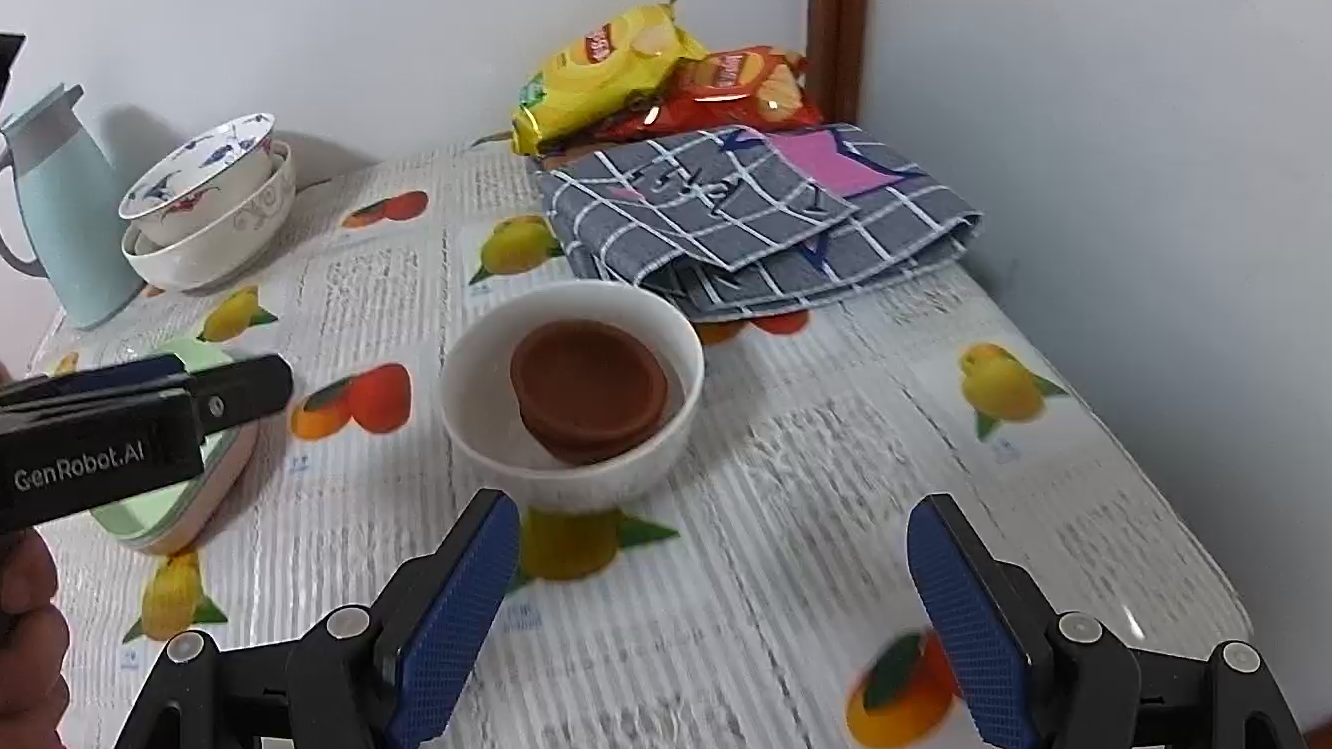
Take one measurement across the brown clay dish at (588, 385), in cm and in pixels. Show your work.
Physical size ~ 6.9 cm
Opposite edges: (519, 407), (662, 367)
Apparent size = sqrt((662 - 519)**2 + (407 - 367)**2) = 148 px
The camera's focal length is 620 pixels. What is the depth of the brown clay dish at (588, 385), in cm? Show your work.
Depth = focal length * physical size / apparent size = 620 * 6.9 / 148 = 28.9 cm
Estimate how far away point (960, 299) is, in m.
0.38
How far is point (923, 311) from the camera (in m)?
0.38
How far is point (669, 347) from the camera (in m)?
0.29
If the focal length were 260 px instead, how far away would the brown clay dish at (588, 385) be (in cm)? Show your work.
Depth = focal length * physical size / apparent size = 260 * 6.9 / 148 = 12.1 cm
